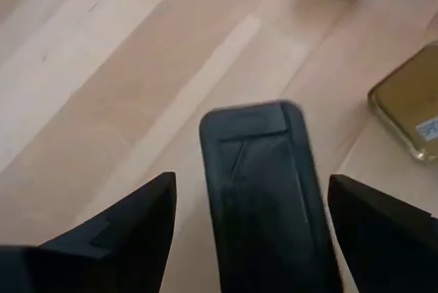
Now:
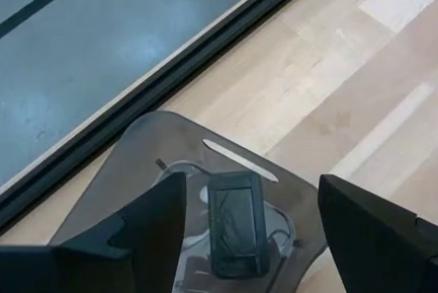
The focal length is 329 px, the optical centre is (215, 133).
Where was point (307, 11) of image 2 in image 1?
out of view
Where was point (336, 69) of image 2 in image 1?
[122, 12]
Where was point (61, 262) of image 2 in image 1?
on the gripper
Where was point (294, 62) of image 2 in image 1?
[60, 10]
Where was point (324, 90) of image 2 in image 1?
[104, 46]
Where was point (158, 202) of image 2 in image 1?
on the gripper
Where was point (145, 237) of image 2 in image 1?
on the gripper
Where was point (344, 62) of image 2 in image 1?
[134, 0]
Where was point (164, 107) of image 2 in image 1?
out of view
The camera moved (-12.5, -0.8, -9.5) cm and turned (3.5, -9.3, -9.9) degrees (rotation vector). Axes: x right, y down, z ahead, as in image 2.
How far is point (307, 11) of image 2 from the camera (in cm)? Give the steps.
Same point in image 1: out of view, so can't triangulate
Depth by eye ~ 33.3 cm
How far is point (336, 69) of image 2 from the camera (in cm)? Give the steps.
Same point in image 1: (122, 12)
Lens distortion: small
Corrected for the turn = (122, 12) rotated by (-3.5, 9.3, 9.9) degrees = (198, 28)
Parallax in x = 198 - 336 = -138 px
Pixels from centre = 198 - 215 = -17 px
Depth = (focal length * move right - pixels from centre * move ahead) / parallax = (329 * (-12.5) - (-17) * (-9.5)) / (-138) = (-4112.5 - 161.5) / (-138) = -4274 / (-138) = 31.0 cm
